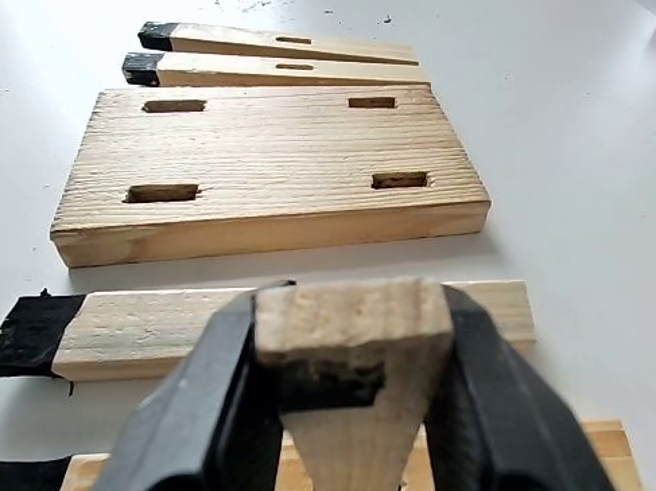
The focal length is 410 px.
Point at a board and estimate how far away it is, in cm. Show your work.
Location: (185, 172)
Opposite edges: (67, 181), (462, 149)
Size in the image = √((462 − 67)² + (181 − 149)²) = 396 px
Actual size ≈ 20.5 cm
Depth = focal length × actual size / size in the image = 410 × 20.5 / 396 = 21.2 cm
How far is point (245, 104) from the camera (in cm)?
24.7
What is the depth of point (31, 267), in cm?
19.2
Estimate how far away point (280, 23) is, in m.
0.379
